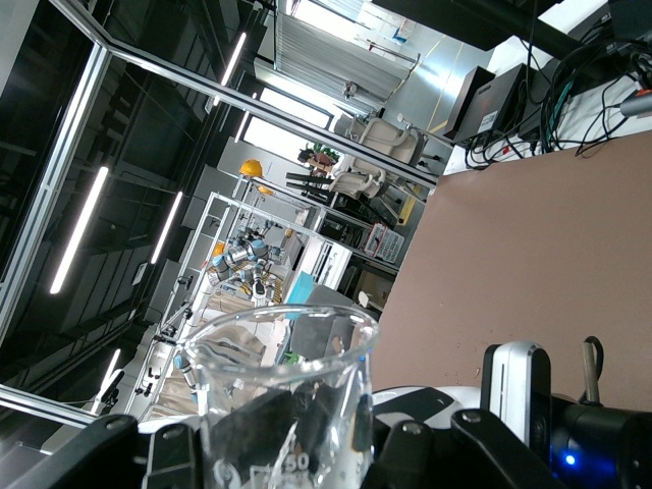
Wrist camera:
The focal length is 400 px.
The spot at (575, 95) is at a depth of 0.81 m.
The 3D distance between the spot at (102, 37) and the spot at (209, 402) comes to 1.37 m.
The camera sees the spot at (102, 37) at a depth of 1.13 m.
Depth comparison of the spot at (209, 402) and the spot at (509, 84): the farther is the spot at (509, 84).
Between the spot at (181, 434) and the spot at (506, 473), the lens is nearest to the spot at (506, 473).
The camera is separated from the spot at (203, 425) by 0.10 m.
The actual distance between the spot at (203, 425) and the spot at (509, 84) is close to 1.13 m.
